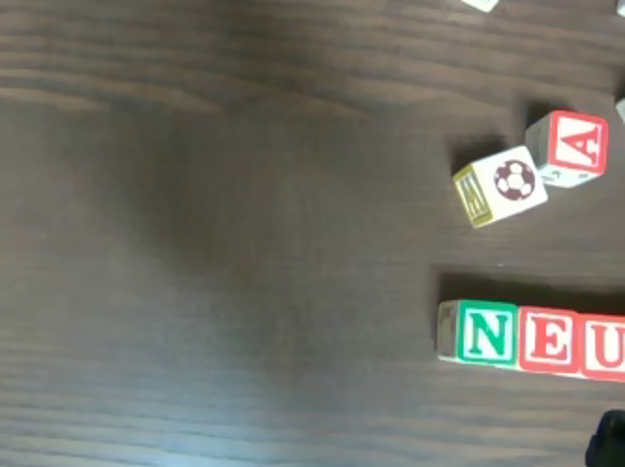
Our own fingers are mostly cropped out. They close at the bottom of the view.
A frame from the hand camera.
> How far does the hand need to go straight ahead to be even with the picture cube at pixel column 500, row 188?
roughly 20.6 centimetres
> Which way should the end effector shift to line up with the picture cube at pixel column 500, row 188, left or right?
right
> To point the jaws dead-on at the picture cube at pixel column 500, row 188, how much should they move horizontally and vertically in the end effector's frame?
right by 10.5 centimetres, down by 4.0 centimetres
